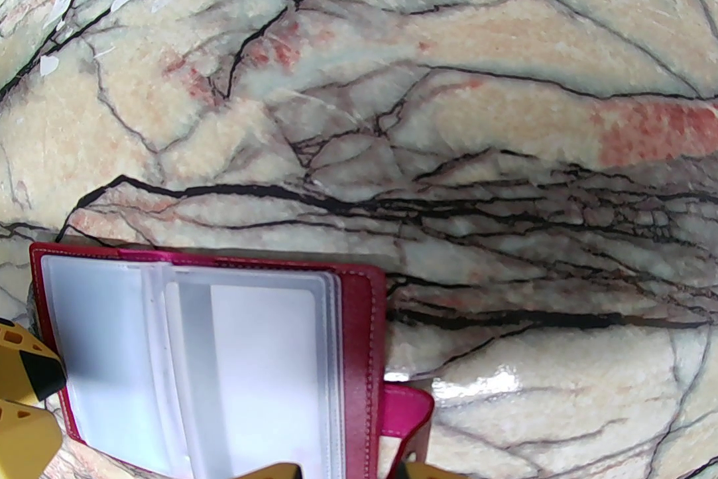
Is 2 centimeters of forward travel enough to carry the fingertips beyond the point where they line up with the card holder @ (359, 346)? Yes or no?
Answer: no
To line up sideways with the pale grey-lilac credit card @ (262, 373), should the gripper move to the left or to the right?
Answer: left
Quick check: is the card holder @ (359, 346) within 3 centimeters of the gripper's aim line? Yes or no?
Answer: yes
